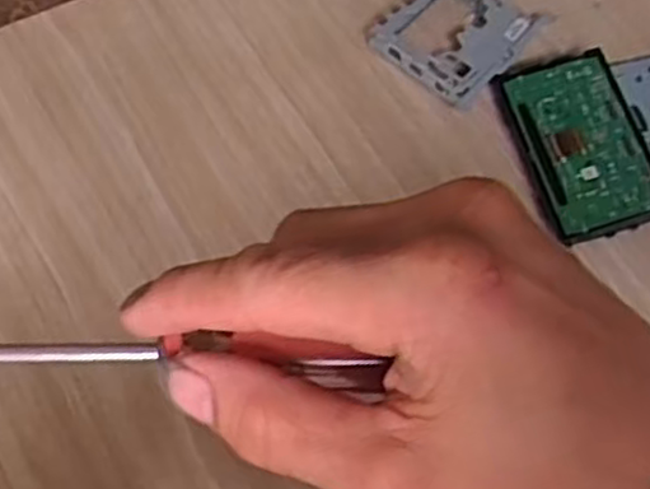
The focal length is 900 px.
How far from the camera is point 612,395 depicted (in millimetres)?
208

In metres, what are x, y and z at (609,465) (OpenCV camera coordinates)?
(0.066, 0.051, 0.208)

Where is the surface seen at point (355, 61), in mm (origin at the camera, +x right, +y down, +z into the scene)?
(32, -192, 958)

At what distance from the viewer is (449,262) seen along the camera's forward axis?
0.191 meters

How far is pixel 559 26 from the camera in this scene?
0.975 metres

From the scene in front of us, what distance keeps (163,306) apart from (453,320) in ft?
0.242

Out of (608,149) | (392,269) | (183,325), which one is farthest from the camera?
(608,149)

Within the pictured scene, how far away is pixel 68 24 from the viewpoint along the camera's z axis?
0.966 metres

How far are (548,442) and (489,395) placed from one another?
0.065ft

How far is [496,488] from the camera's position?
201 millimetres

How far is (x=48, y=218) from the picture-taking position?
85.7 centimetres

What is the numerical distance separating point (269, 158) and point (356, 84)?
0.127 metres

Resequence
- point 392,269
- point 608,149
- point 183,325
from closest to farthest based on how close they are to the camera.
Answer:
point 392,269, point 183,325, point 608,149

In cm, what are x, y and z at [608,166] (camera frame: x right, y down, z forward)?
(27.2, -7.5, 87.5)

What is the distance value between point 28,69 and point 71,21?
7.6 cm

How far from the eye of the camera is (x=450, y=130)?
918mm

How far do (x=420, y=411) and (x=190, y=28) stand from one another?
83.2cm

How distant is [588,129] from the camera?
891mm

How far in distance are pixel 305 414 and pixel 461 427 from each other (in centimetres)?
3.7

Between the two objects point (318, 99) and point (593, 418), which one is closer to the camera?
point (593, 418)

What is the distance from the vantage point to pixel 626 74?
3.116 ft

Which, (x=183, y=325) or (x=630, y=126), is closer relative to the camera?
(x=183, y=325)

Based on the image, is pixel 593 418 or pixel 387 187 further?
pixel 387 187
